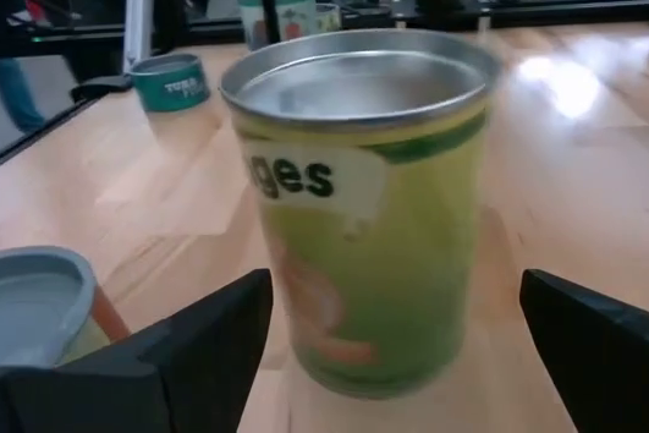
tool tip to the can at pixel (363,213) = 32 millimeters.
